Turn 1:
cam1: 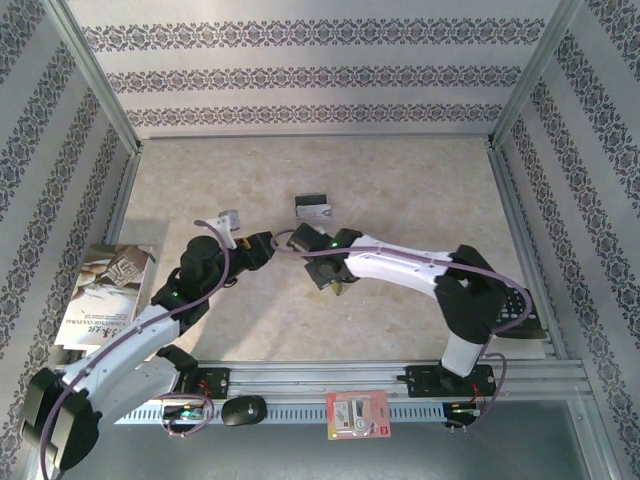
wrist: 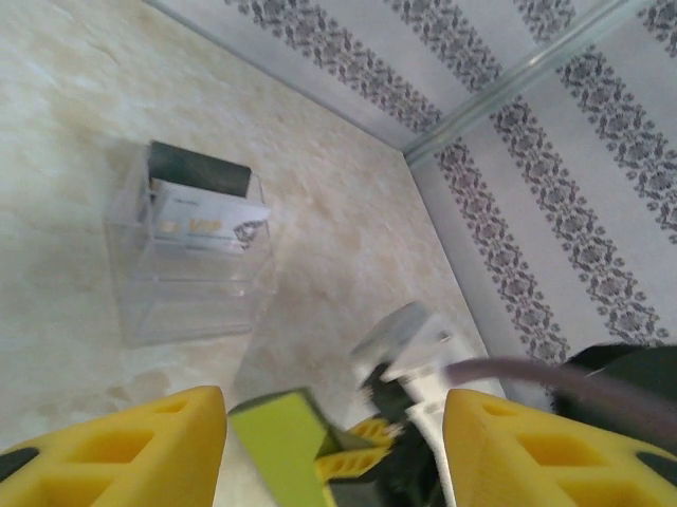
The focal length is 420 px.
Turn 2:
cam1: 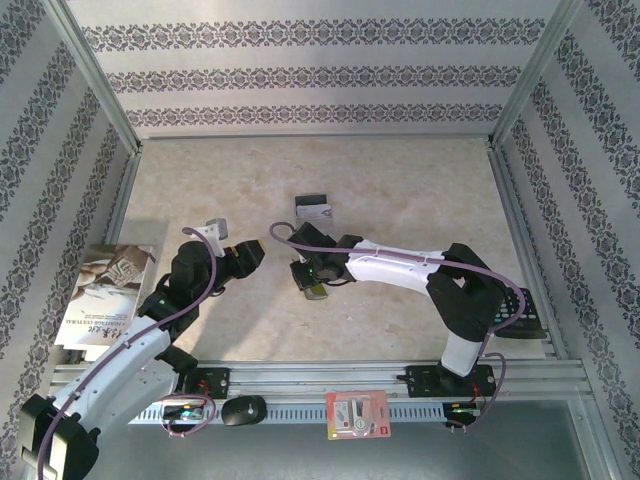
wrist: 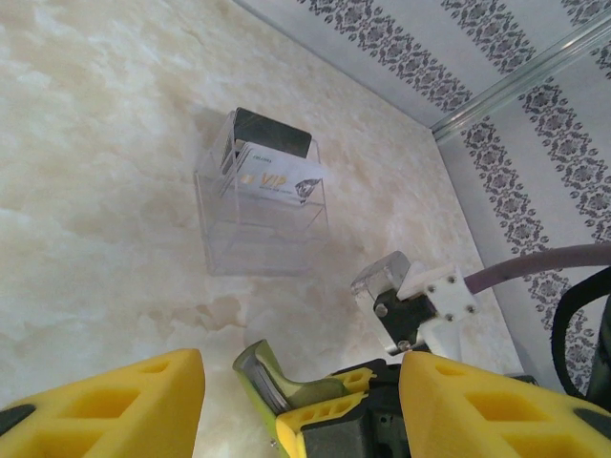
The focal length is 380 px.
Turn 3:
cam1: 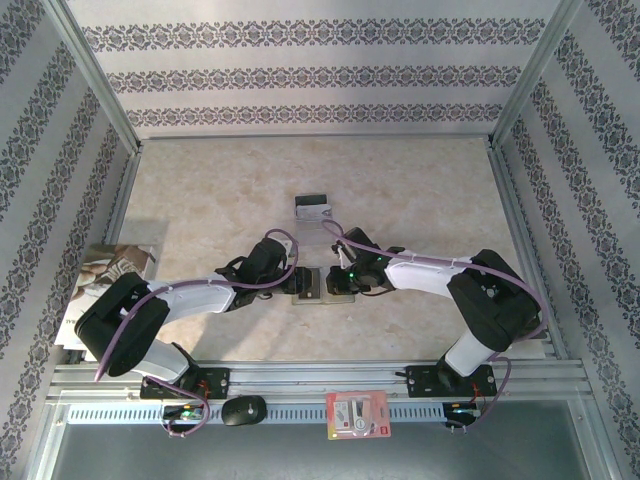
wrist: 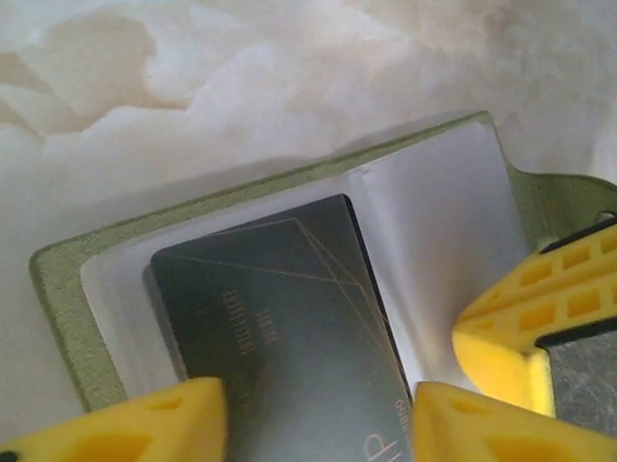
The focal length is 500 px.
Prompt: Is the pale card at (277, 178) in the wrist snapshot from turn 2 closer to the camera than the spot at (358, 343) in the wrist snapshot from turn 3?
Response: no

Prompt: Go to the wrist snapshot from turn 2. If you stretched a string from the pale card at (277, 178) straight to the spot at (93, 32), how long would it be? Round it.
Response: 20 centimeters

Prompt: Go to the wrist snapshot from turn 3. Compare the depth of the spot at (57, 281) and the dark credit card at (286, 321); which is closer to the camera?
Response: the spot at (57, 281)

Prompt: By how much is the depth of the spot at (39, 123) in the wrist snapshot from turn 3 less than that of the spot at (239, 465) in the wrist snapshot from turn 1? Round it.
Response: 17 centimeters

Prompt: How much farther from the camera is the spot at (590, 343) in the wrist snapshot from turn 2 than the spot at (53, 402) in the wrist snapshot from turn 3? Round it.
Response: 53 centimeters

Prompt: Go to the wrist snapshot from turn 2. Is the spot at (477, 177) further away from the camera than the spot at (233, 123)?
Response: yes

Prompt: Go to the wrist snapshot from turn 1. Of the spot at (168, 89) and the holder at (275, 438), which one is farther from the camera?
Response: the spot at (168, 89)

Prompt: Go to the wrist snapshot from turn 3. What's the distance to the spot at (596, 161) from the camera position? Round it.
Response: 22 centimeters

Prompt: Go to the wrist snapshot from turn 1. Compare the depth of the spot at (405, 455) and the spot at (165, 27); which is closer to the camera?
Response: the spot at (405, 455)

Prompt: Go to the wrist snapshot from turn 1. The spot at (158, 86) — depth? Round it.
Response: 41 centimeters

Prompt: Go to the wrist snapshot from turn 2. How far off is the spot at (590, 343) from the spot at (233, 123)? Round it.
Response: 70 centimeters

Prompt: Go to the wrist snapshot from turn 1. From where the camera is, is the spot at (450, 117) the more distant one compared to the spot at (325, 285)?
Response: yes

